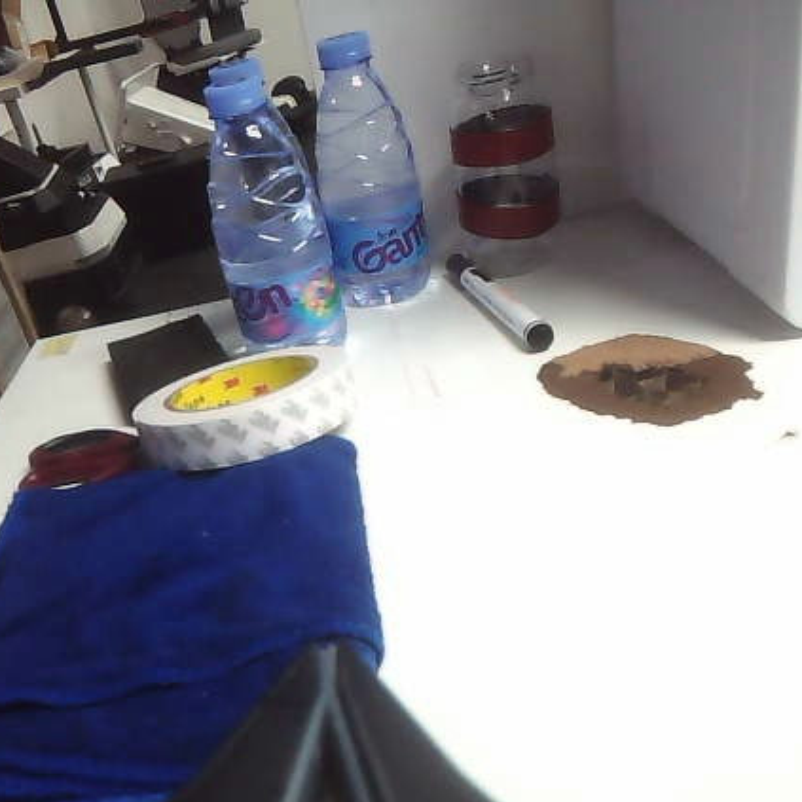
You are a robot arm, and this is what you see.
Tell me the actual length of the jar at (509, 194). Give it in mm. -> 135 millimetres
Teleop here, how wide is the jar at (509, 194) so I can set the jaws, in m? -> 0.061 metres
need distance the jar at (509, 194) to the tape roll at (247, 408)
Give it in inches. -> 10.5 inches
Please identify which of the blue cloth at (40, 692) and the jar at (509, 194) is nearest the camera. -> the blue cloth
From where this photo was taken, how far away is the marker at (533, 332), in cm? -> 47.1 centimetres
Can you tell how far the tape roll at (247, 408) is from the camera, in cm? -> 40.2 centimetres
